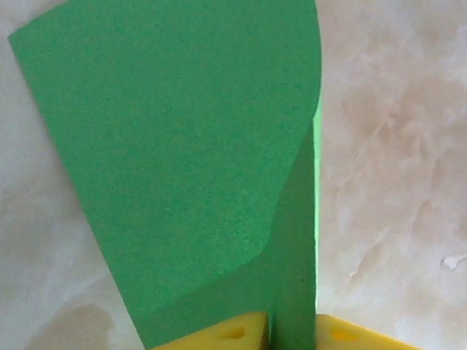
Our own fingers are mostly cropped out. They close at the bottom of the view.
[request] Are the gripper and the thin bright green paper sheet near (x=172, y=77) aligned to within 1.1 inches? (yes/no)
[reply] No.
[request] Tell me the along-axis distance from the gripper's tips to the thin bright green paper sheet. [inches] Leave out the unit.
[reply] 3.0
